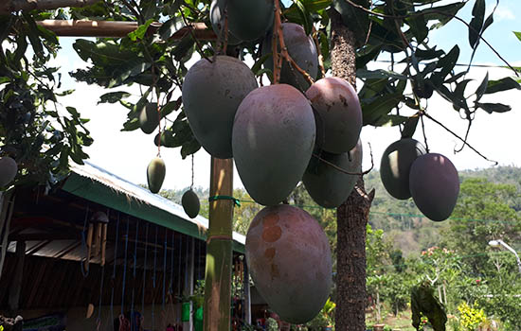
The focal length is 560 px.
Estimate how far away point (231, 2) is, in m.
0.807
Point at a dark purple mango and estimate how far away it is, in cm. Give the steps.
Location: (273, 141)
Edge pixels: (265, 204), (279, 84)
Size in the image = sqrt((279 - 265)^2 + (204 - 84)^2) = 121 px
Physical size: about 15.3 cm
Depth = focal length * physical size / size in the image = 560 * 15.3 / 121 = 70.8 cm
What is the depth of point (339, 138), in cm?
77.6
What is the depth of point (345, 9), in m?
0.962
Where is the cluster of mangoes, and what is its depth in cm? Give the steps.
Location: (421, 178)
Edge pixels: (386, 148), (454, 206)
Size in the image = sqrt((454 - 386)^2 + (206 - 148)^2) = 89 px
Physical size: about 15.2 cm
Depth = focal length * physical size / size in the image = 560 * 15.2 / 89 = 95.6 cm
